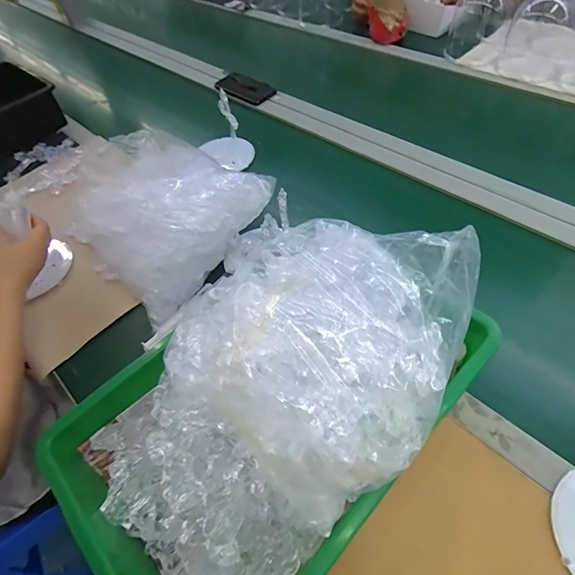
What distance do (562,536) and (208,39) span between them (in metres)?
1.755

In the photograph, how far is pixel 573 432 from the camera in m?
0.540

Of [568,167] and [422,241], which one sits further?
[568,167]

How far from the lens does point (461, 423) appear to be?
42.3 cm

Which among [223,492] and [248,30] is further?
[248,30]

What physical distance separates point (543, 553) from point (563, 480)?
0.074m

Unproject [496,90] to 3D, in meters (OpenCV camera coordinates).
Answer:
(0.484, -0.455, 0.860)

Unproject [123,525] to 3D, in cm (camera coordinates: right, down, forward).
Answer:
(-15.6, 22.7, 35.5)

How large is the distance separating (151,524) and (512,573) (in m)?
0.336

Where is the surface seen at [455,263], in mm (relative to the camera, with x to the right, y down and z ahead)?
(152, -21, 336)

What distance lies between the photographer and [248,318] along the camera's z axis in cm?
31.1

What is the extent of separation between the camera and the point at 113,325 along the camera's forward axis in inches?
21.75

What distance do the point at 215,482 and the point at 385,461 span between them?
6.21 inches

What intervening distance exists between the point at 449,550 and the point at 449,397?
0.139 m

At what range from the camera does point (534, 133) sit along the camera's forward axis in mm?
880

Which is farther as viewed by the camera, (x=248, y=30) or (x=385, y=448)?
(x=248, y=30)

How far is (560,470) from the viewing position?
0.382 meters

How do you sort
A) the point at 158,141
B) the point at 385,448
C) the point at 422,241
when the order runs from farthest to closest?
the point at 158,141 → the point at 422,241 → the point at 385,448

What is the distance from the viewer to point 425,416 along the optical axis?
1.029ft

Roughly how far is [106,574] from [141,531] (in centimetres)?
7.1

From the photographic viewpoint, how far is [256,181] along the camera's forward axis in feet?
1.682

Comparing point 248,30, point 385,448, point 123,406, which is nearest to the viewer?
point 385,448

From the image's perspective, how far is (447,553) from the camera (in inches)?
13.57
